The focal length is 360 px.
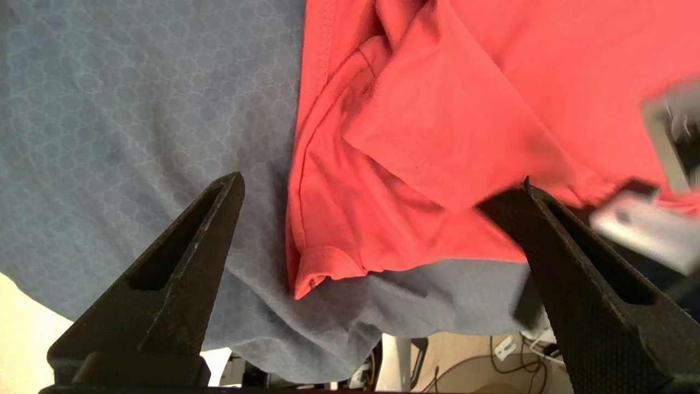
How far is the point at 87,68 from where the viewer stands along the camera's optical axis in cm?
15.3

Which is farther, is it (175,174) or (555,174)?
(555,174)

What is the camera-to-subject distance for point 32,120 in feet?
0.504

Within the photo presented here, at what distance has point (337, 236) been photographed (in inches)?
7.29

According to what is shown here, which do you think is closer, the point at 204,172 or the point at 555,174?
the point at 204,172

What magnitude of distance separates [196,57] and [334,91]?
0.064 m

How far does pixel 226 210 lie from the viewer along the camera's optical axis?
0.111m

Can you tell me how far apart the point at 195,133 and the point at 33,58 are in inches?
2.65

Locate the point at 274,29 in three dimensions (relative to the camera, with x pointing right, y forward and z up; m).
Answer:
(-0.035, 0.165, 0.080)

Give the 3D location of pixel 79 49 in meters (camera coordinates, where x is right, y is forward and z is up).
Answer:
(-0.114, 0.150, 0.065)

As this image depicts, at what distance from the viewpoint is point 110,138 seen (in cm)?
16.2

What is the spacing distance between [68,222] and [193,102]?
8.7 cm

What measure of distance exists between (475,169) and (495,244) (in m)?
0.063

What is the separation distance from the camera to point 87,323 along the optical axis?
6.8cm

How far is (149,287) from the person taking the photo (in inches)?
3.27

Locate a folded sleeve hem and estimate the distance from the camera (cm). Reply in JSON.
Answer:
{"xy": [322, 263], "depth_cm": 16.4}

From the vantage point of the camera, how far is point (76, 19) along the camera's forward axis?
0.148 meters
